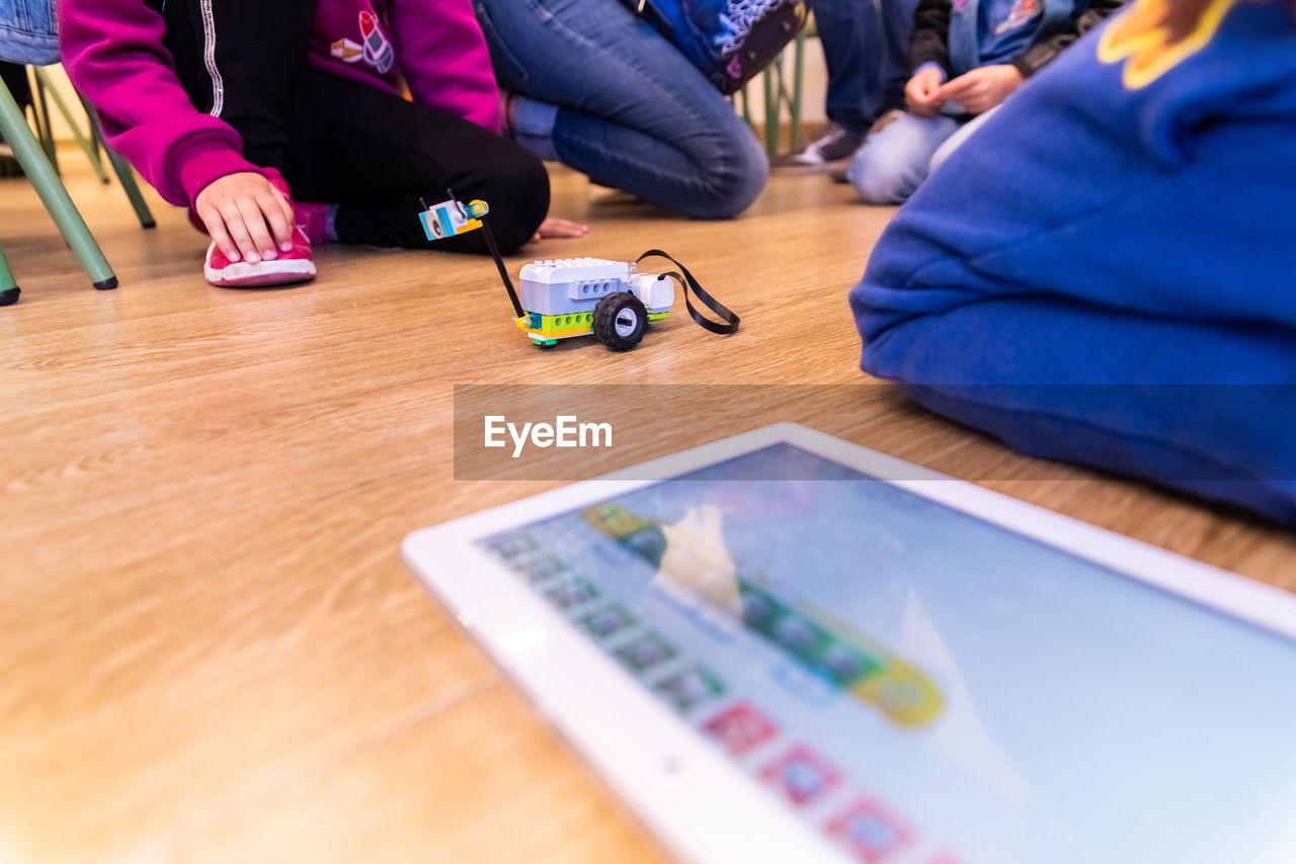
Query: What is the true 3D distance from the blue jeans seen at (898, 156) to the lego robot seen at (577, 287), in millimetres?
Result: 823 mm
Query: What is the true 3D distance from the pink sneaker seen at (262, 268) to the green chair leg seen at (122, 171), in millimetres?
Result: 579 mm
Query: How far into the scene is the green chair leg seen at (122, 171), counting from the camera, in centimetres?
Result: 131.5 cm
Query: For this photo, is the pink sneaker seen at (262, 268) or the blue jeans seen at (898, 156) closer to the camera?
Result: the pink sneaker
